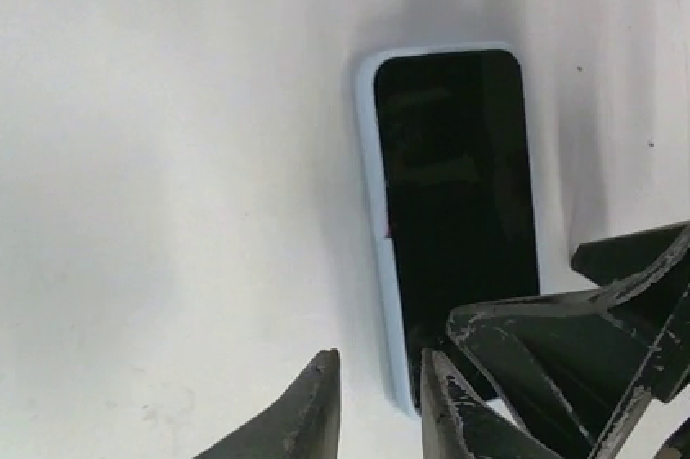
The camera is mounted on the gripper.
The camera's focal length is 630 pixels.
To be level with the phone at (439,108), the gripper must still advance 13.1 centimeters.
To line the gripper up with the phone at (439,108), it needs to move 2.4 centimeters to the right.
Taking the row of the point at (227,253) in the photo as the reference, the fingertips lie below it.
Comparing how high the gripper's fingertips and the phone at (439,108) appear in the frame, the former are lower.
